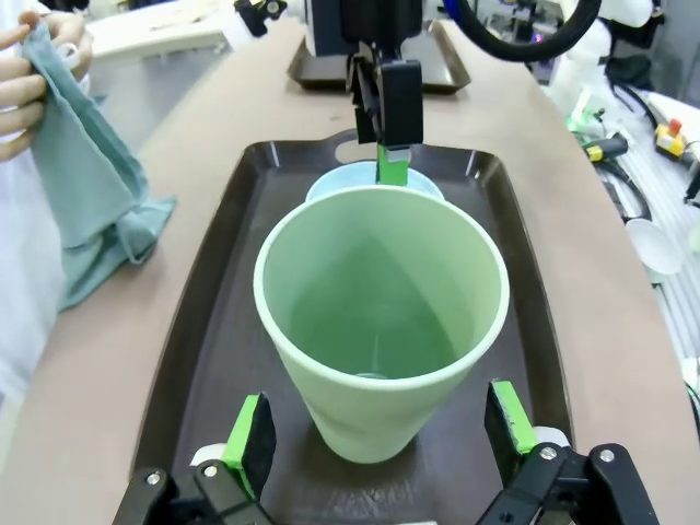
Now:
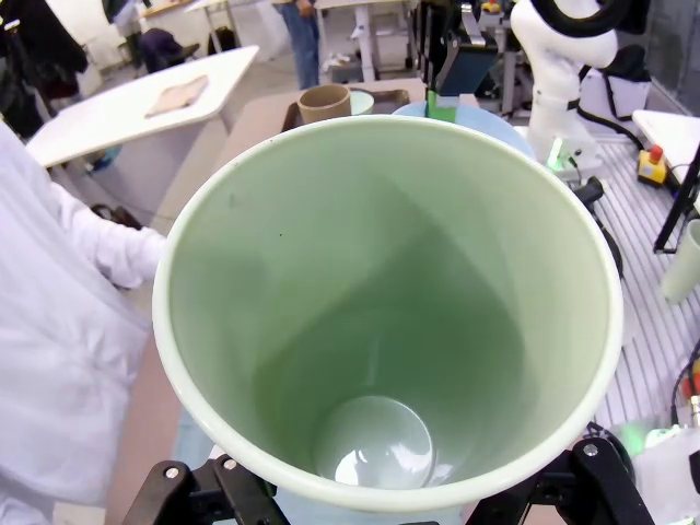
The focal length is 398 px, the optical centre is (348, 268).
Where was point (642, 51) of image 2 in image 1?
[648, 63]
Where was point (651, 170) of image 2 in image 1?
[669, 142]
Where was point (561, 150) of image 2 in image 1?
[587, 105]
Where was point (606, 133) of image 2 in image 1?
[622, 109]
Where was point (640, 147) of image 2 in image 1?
[655, 125]
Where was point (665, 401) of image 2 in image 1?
out of view
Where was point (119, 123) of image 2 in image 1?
[121, 35]
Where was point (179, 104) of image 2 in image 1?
[190, 20]
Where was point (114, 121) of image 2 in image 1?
[115, 35]
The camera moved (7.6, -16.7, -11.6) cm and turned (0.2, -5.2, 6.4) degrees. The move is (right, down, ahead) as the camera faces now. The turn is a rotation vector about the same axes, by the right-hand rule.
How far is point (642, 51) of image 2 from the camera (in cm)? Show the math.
Same point in image 1: (648, 63)
Lens distortion: too large to triangulate
Estimated depth: about 160.3 cm
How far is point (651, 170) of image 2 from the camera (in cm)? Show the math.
Same point in image 1: (669, 142)
Lens distortion: too large to triangulate
Estimated depth: about 78.8 cm
